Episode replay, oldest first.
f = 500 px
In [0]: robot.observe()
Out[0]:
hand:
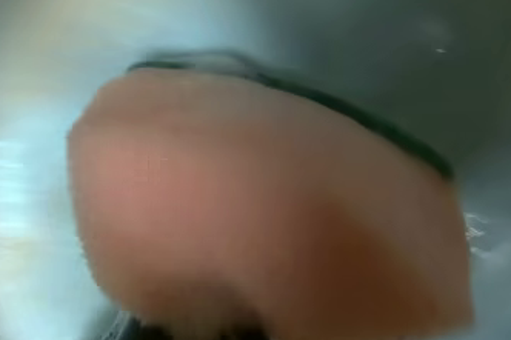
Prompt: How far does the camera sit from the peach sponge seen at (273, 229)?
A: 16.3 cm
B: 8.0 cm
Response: B

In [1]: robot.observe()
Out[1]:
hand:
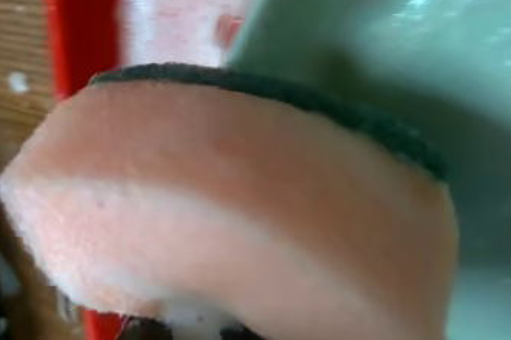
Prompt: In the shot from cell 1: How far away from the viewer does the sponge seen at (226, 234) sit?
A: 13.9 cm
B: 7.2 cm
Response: B

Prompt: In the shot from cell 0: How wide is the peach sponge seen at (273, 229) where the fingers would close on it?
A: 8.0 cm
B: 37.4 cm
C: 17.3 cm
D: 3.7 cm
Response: D

